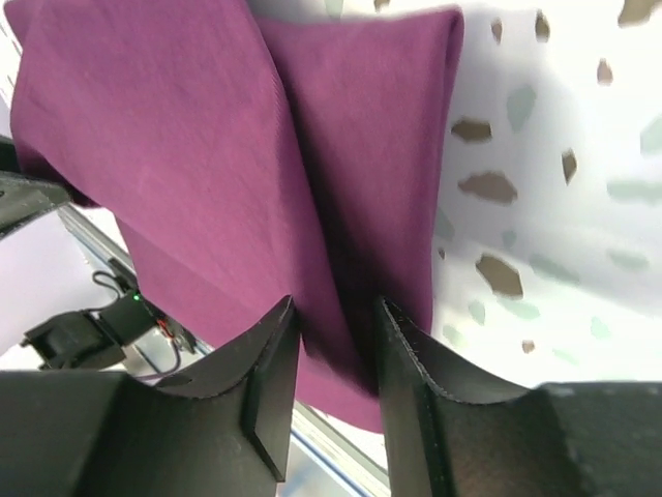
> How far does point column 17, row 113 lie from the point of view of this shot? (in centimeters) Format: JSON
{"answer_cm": 23.5}
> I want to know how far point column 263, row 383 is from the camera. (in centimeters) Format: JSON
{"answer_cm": 8.5}
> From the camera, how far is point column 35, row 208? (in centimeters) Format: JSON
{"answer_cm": 26.0}
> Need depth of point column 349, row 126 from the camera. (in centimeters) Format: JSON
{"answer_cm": 12.0}
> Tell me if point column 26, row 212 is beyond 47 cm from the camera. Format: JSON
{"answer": false}
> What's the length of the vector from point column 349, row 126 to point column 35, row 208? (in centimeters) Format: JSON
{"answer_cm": 24.4}
